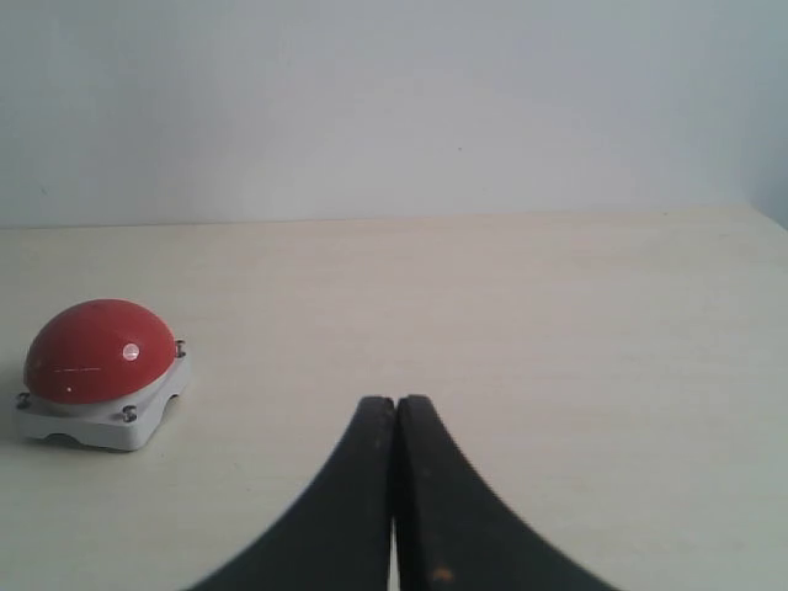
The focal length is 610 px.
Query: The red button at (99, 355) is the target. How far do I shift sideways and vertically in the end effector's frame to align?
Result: 17.9 cm left and 11.0 cm down
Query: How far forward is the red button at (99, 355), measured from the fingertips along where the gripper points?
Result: roughly 24.0 cm
